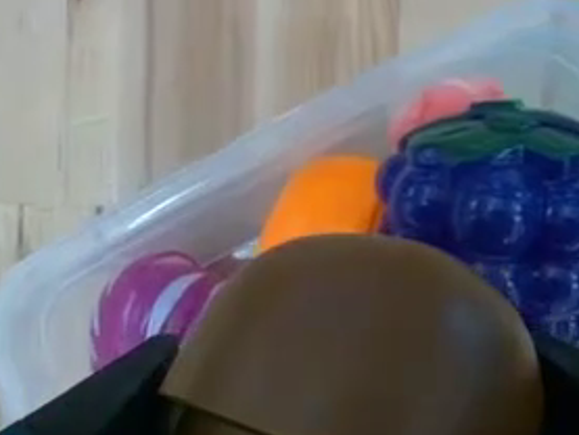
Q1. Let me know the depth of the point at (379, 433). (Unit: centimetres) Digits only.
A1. 7.2

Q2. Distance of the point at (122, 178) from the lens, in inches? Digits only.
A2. 8.6

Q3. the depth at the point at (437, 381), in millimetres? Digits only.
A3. 76

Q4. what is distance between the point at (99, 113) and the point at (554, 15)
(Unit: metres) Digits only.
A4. 0.143

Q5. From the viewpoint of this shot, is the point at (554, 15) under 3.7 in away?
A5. nope

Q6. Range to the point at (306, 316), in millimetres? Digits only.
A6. 79

